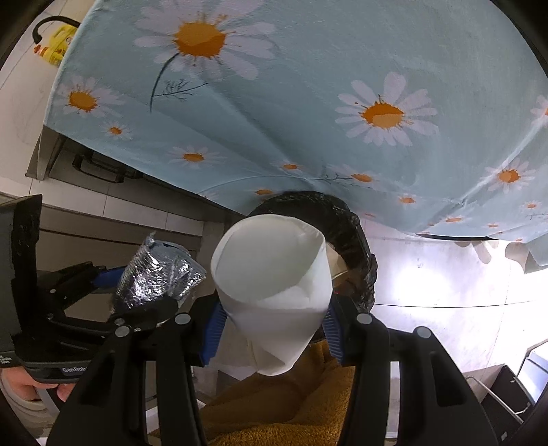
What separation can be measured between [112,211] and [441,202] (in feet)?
2.810

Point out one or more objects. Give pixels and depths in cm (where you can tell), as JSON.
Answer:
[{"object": "bin", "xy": [353, 233], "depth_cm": 30.8}, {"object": "white paper cone", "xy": [274, 285], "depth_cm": 8.5}, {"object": "yellow bottle", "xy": [56, 45]}]

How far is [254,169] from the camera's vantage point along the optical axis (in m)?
0.236

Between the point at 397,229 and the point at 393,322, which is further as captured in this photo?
the point at 393,322

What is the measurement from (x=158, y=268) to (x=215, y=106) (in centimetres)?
12.3

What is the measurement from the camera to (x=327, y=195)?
0.971 ft

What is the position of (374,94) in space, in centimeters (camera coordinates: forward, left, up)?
(7.7, -4.9, 6.4)

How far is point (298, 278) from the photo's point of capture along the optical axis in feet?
0.278

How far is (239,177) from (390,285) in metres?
0.726

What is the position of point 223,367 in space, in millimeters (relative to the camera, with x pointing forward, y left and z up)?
(935, 258, -756)

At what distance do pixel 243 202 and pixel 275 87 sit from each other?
0.972 feet

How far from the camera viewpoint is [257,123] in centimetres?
12.9

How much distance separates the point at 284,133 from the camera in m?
0.138

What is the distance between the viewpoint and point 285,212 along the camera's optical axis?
1.232 feet

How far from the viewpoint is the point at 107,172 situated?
0.946 feet

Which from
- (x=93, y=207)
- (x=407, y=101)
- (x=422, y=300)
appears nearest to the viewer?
(x=407, y=101)

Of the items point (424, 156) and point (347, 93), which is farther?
point (424, 156)

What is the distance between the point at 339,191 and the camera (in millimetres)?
257
